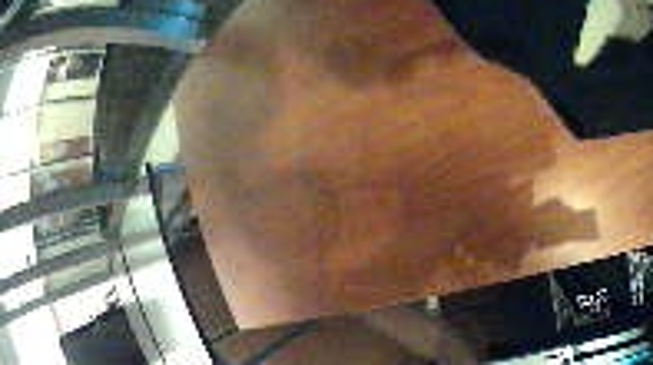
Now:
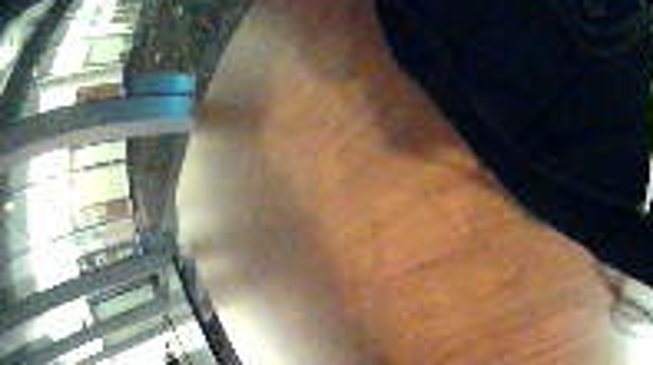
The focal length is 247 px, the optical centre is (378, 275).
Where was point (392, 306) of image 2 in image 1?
[378, 130]
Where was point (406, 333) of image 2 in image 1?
[385, 150]
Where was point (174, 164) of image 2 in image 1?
[157, 91]
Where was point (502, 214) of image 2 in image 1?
[456, 68]
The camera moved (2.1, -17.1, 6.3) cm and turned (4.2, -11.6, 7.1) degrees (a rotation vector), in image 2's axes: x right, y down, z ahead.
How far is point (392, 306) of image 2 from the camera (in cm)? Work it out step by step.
Same point in image 1: (378, 130)
Lens distortion: too large to triangulate
Estimated depth ≈ 19.9 cm
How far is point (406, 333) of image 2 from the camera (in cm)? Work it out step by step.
Same point in image 1: (385, 150)
Lens distortion: too large to triangulate
Estimated depth ≈ 19.9 cm
